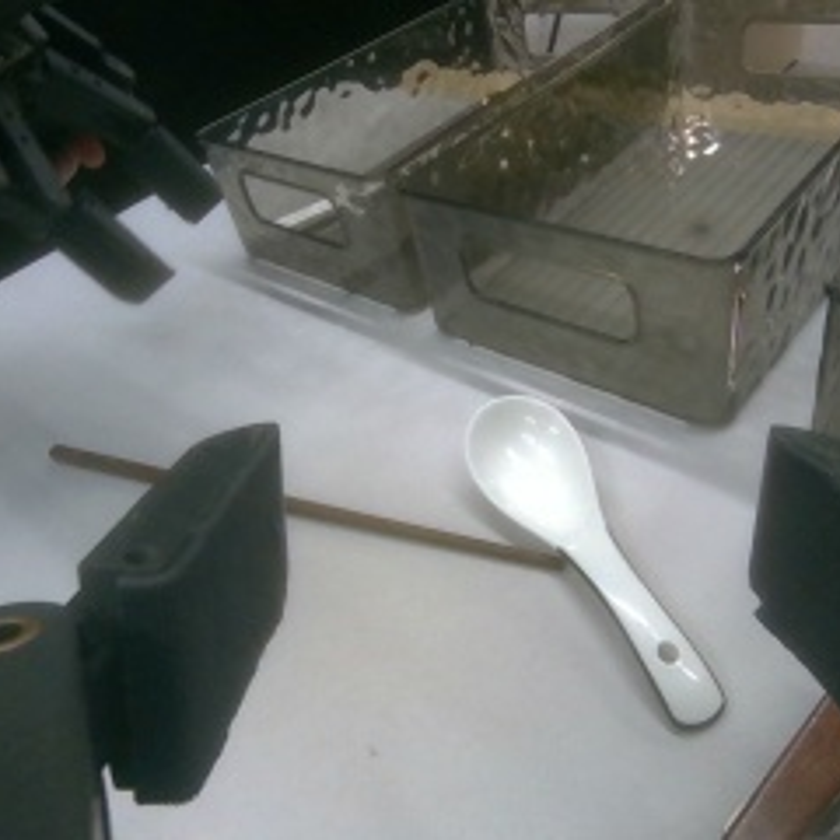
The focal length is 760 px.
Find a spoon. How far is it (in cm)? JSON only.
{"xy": [575, 526], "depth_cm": 25.9}
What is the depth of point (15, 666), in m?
0.060
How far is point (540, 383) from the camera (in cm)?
33.1
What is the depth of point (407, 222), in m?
0.355
